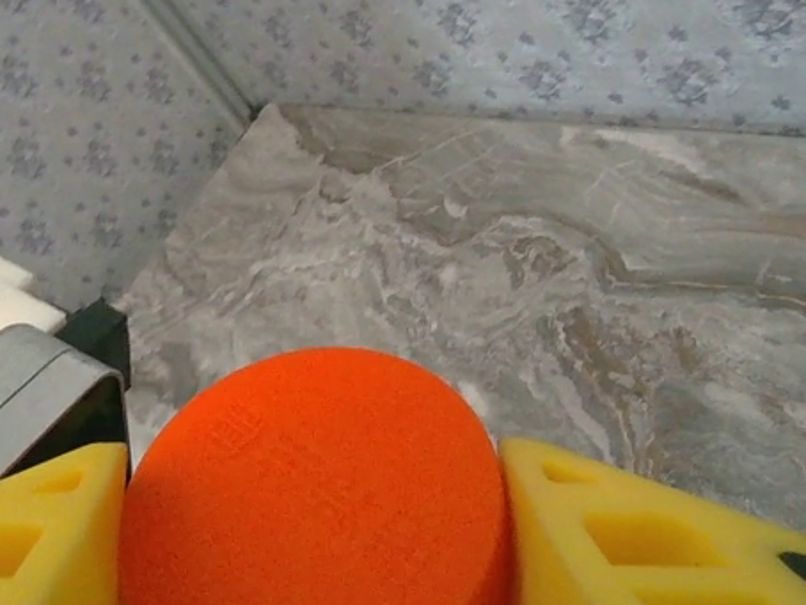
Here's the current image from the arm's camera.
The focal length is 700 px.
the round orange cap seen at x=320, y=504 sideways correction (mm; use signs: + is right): 1
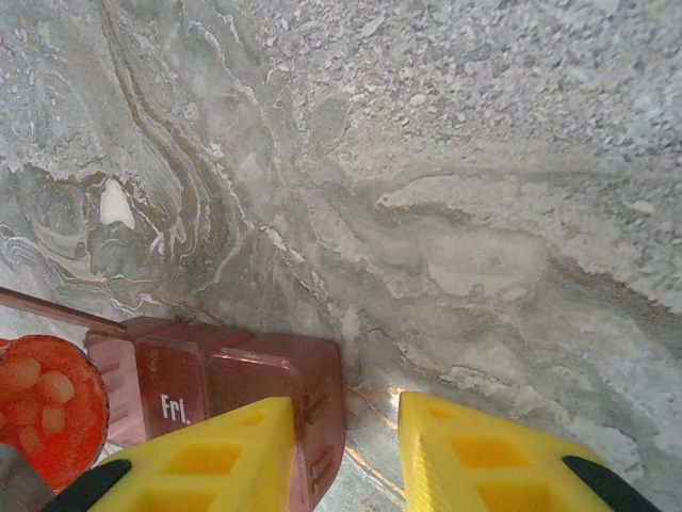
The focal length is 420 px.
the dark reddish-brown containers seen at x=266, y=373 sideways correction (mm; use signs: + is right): -19
